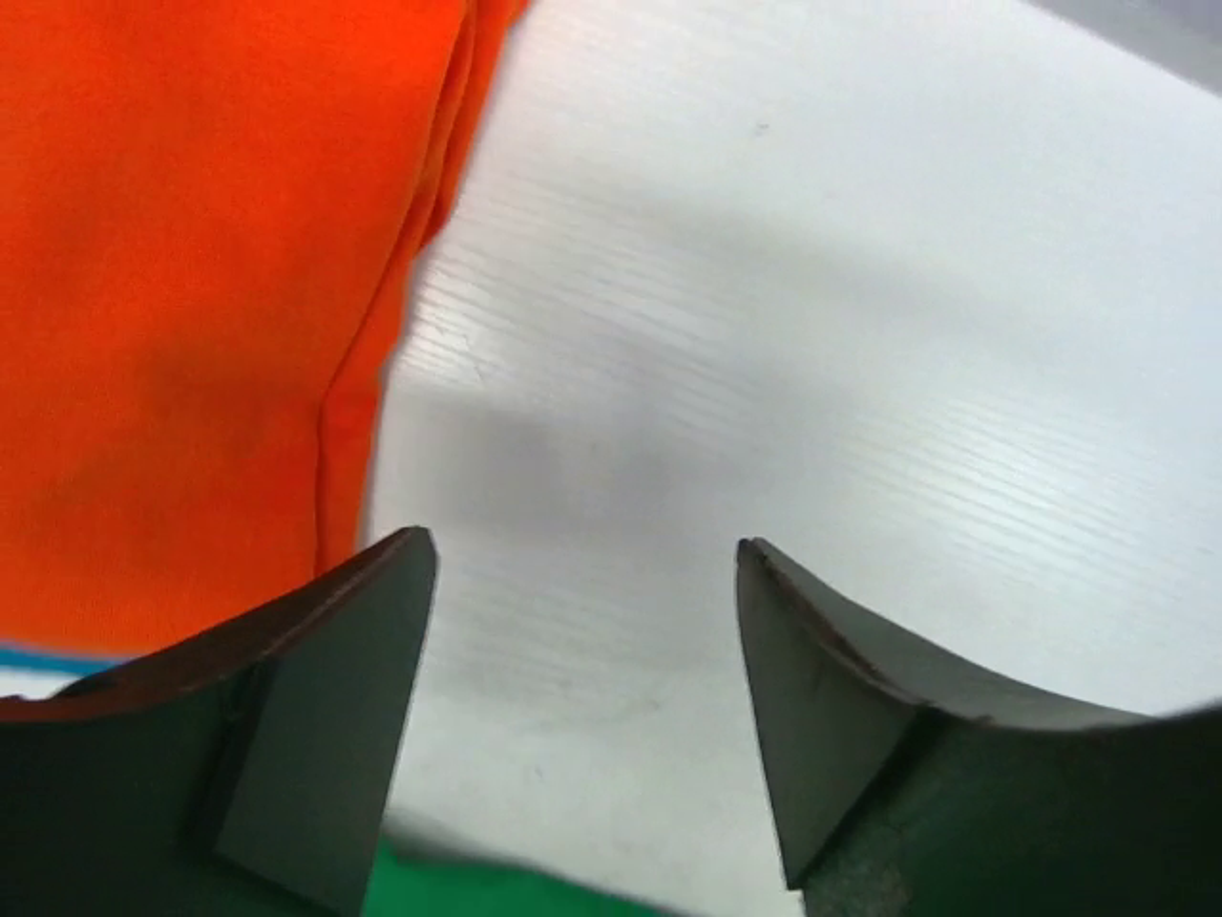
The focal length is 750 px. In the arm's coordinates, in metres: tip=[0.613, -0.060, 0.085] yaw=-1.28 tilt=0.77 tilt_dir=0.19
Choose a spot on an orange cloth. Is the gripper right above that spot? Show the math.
Orange cloth: pixel (231, 172)
Spot straight below the gripper: (569, 502)
Error right in the picture ~ -0.075 m
Error up in the picture ~ 0.079 m
Picture right, in the arm's axes = (cos(yaw), sin(yaw)) = (cos(-1.28), sin(-1.28)) = (0.287, -0.958)
Picture up, in the arm's axes = (-sin(yaw), cos(yaw)) = (0.958, 0.287)
Move = error right * picture right + error up * picture up = -0.075 * (0.287, -0.958) + 0.079 * (0.958, 0.287) = (0.054, 0.095) m
Target = tip + move = (0.613, -0.060) + (0.054, 0.095) = (0.667, 0.035) m
Length of the move = sqrt(0.054**2 + 0.095**2) = 0.109 m
Lined up (within 0.02 m)? 0.109 >= 0.02, so no
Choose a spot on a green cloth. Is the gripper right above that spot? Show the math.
Green cloth: pixel (405, 889)
Spot straight below the gripper: (569, 502)
Error right in the picture ~ -0.048 m
Error up in the picture ~ -0.116 m
Picture right, in the arm's axes = (cos(yaw), sin(yaw)) = (cos(-1.28), sin(-1.28)) = (0.287, -0.958)
Picture up, in the arm's axes = (-sin(yaw), cos(yaw)) = (0.958, 0.287)
Move = error right * picture right + error up * picture up = -0.048 * (0.287, -0.958) + (-0.116) * (0.958, 0.287) = (-0.125, 0.013) m
Target = tip + move = (0.613, -0.060) + (-0.125, 0.013) = (0.488, -0.047) m
Length of the move = sqrt((-0.125)**2 + 0.013**2) = 0.126 m
Lined up (within 0.02 m)? 0.126 >= 0.02, so no
